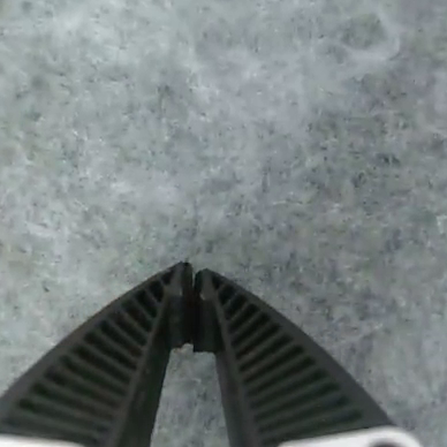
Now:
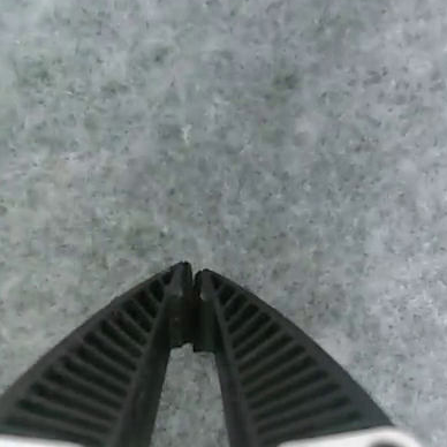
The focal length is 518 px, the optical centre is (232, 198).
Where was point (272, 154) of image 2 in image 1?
out of view
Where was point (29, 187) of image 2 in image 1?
[287, 219]
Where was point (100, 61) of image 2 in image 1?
[385, 131]
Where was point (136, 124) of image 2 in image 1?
[397, 198]
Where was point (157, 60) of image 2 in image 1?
[433, 148]
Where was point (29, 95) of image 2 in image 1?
[315, 139]
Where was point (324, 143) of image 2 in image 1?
out of view
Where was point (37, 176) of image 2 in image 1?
[297, 212]
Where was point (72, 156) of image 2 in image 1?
[333, 205]
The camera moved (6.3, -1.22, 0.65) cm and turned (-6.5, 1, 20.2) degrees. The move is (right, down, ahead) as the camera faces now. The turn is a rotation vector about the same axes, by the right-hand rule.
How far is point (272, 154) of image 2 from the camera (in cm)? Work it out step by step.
Match in image 1: out of view, so can't triangulate
Estimated depth ≈ 14.1 cm
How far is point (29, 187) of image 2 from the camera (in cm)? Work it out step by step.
Match in image 1: (287, 219)
Lens distortion: small
Without the rotation = (287, 219) rotated by (6.5, -1, -20.2) degrees = (272, 143)
Disparity in x = 272 - 29 = 243 px
Pixels from centre = 272 - 232 = 40 px
Depth = (focal length * move right - pixels from centre * move ahead) / disparity = (518 * 6.3 - 40 * 0.65) / 243 = (3263.4 - 26) / 243 = 3237.4 / 243 = 13.3 cm
